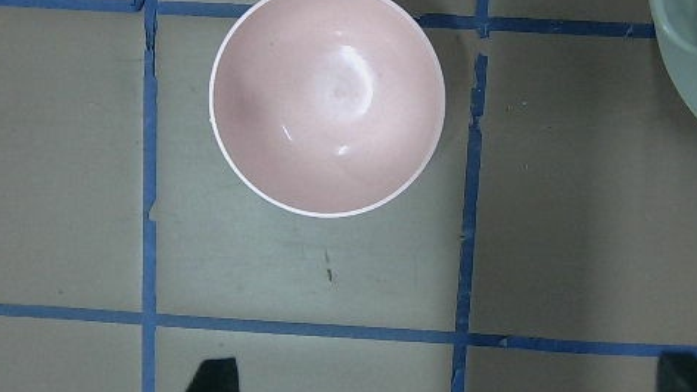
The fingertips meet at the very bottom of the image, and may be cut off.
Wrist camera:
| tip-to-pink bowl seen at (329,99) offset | Left 58 mm / up 42 mm / forward 331 mm |
